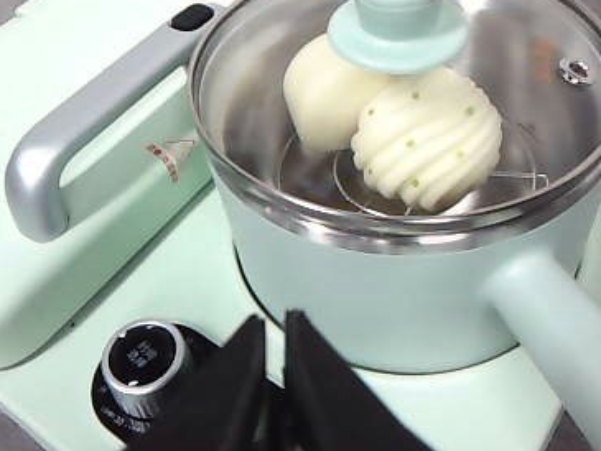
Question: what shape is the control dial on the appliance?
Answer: Round, like a short cylinder

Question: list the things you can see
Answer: A pot with a glass lid, two buns, a wire rack, a green appliance with a silver handle and a dial, and black gripper fingers.

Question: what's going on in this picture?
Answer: A pale green pot with a clear lid sits on a matching appliance with two buns on a wire rack inside, and dark gripper fingers reach in from the bottom.

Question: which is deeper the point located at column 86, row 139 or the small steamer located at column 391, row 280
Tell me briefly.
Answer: The point located at column 86, row 139 is further.

